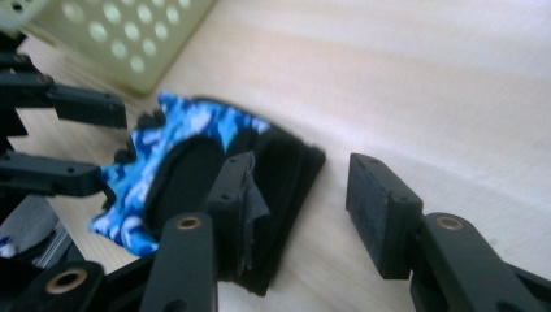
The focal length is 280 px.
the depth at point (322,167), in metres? roughly 0.131 m
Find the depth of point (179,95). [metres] roughly 0.203 m
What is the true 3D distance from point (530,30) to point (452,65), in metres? roughly 0.032 m
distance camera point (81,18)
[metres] roughly 0.164 m
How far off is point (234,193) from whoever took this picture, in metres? roughly 0.073 m
